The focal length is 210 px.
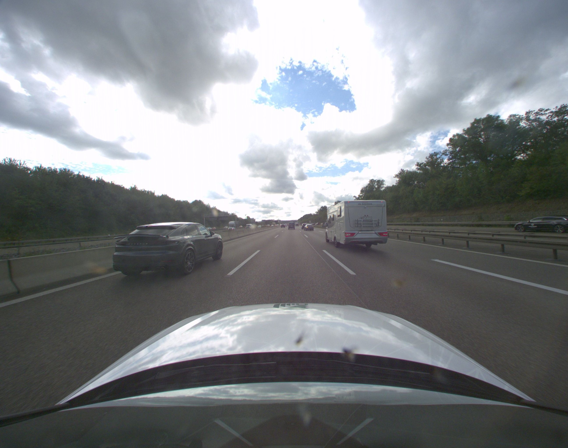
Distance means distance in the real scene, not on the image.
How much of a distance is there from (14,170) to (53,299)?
68.0 metres

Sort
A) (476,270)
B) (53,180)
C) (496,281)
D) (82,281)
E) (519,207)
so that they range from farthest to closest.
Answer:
1. (53,180)
2. (519,207)
3. (476,270)
4. (496,281)
5. (82,281)

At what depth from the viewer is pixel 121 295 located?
416cm

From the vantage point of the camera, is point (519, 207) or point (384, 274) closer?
point (384, 274)

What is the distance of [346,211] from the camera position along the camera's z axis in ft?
36.1

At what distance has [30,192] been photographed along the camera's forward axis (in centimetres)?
4288

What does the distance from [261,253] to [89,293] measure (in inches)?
287

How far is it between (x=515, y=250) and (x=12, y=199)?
68.9 meters

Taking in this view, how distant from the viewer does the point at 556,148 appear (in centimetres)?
2767

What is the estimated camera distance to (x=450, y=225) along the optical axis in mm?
37008

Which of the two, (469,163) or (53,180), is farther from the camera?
(53,180)

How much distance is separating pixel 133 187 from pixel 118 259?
90.2 m

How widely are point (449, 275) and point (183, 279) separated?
7496 millimetres

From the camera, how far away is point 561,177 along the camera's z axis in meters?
23.4

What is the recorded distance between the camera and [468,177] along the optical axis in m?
36.5

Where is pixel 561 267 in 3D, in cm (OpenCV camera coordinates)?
(880, 141, 684)

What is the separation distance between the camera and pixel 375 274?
20.4ft

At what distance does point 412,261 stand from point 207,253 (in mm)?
7938

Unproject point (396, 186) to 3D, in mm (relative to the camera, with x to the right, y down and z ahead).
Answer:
(35446, -11507, 69198)

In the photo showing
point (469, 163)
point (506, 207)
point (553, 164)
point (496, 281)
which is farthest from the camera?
point (469, 163)

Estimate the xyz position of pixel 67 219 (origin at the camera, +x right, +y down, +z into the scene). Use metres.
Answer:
(-51.73, -0.63, 49.77)

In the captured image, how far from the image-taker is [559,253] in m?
9.47

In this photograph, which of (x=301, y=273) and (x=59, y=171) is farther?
(x=59, y=171)
